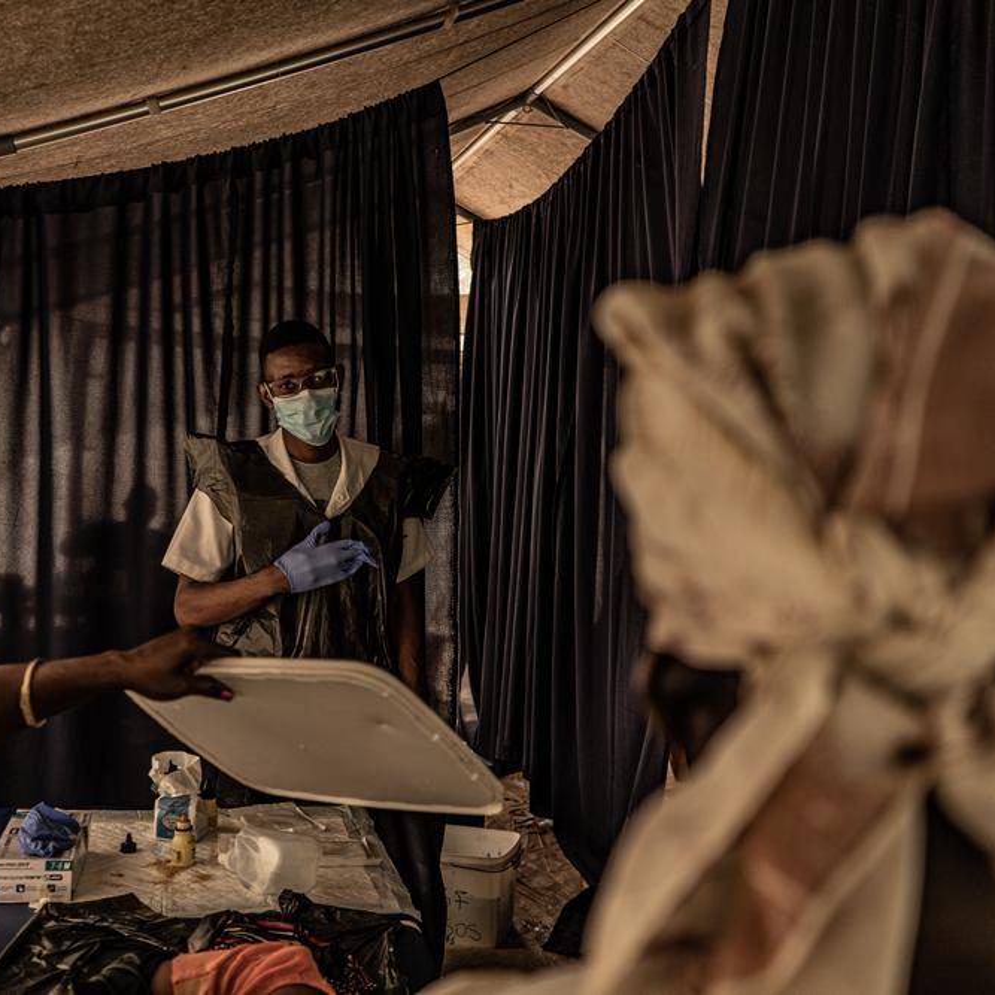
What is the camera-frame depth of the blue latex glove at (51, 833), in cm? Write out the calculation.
Edge pixels: (19, 830), (83, 830)
True span across the view ≈ 14.0 cm
Span in the image = 83 − 19 = 64 px
Focal length ≈ 1020 px
Depth = focal length × true span ÷ span in the image = 1020 × 14.0 ÷ 64 = 223.1 cm
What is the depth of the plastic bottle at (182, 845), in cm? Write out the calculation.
Edge pixels: (183, 816), (182, 867)
True span across the view ≈ 12.0 cm
Span in the image = √((183 − 182)² + (867 − 816)²) = 51 px
Depth = focal length × true span ÷ span in the image = 1020 × 12.0 ÷ 51 = 240.0 cm
